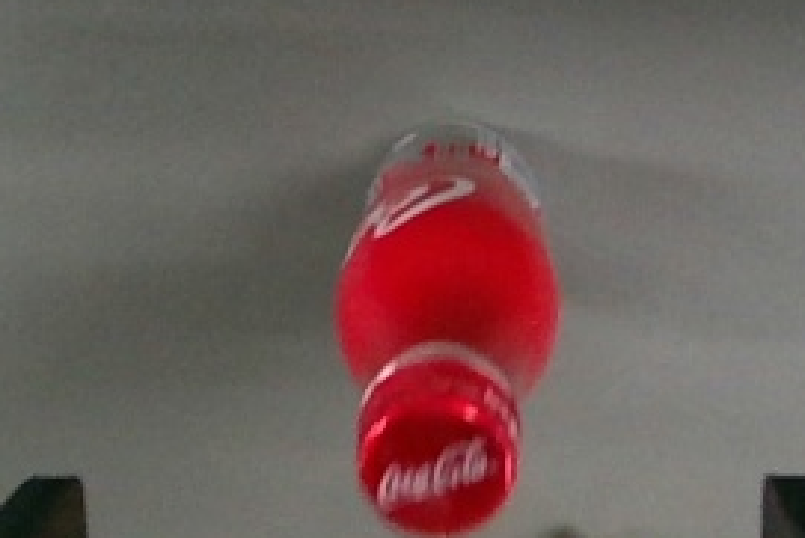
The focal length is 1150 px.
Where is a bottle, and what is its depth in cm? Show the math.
Pixel: (447, 280)
Opposite edges: (340, 331), (553, 331)
Apparent size = 553 - 340 = 213 px
True size ≈ 4.6 cm
Depth = focal length · true size / apparent size = 1150 · 4.6 / 213 = 24.8 cm
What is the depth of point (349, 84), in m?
0.36
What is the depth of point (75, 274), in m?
0.37
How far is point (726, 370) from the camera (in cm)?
37.7
